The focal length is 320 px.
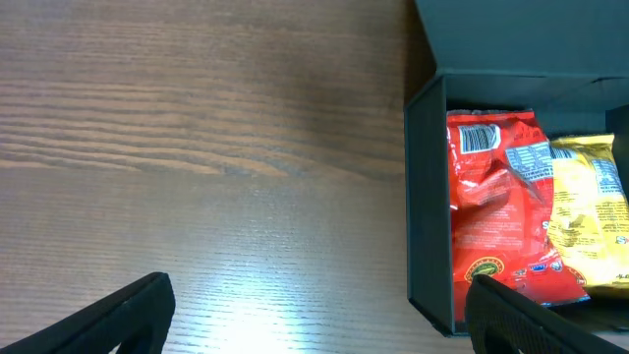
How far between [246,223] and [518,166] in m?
0.229

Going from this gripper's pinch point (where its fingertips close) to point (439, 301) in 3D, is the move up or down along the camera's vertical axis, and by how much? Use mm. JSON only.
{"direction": "down", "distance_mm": 52}

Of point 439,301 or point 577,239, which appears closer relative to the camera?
point 439,301

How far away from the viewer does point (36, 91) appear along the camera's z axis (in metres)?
0.292

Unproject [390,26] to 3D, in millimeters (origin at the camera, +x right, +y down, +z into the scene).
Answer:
(72, -148, 310)

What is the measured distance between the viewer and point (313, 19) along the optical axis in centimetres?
30.8

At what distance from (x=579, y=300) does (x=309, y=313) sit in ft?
0.712

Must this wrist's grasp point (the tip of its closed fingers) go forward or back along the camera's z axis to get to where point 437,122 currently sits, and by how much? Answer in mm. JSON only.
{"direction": "forward", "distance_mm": 138}

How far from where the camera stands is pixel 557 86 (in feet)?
0.805

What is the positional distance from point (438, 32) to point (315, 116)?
0.122 meters

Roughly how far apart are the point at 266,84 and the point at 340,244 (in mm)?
164

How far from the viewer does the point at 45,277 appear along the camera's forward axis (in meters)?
0.280

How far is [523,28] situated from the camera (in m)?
0.250

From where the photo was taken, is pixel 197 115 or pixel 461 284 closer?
pixel 461 284

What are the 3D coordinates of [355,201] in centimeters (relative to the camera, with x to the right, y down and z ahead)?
(3.5, 2.2, 29.6)

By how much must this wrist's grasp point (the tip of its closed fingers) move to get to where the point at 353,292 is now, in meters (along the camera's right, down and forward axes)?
(0.034, 0.071, 0.194)

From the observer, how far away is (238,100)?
0.979ft

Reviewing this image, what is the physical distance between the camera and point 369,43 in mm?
308

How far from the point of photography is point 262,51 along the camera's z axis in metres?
0.303

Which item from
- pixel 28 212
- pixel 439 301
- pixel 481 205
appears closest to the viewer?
pixel 439 301

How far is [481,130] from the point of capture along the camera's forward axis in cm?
24.0

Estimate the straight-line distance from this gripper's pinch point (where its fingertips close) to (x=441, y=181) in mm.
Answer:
159

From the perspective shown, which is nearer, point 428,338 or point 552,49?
point 552,49

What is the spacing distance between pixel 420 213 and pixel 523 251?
0.077 m

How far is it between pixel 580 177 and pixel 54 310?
465 mm

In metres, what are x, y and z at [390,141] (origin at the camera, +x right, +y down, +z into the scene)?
(0.069, -0.034, 0.301)

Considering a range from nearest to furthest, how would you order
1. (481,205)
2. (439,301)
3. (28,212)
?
(439,301) → (481,205) → (28,212)
